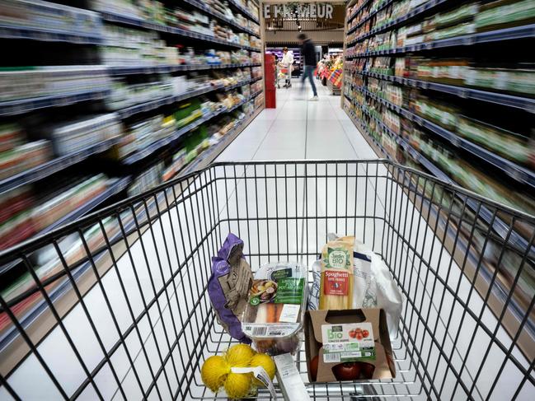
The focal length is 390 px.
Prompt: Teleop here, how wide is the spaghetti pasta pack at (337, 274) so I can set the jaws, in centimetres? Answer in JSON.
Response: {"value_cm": 7.9}

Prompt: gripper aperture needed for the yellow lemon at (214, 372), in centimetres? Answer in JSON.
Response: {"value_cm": 6.9}

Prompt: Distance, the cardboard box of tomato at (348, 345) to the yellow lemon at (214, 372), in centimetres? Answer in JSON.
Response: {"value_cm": 29.8}

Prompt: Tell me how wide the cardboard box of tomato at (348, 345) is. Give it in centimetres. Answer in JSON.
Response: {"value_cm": 19.6}

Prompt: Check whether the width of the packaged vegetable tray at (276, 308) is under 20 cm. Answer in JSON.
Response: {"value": true}

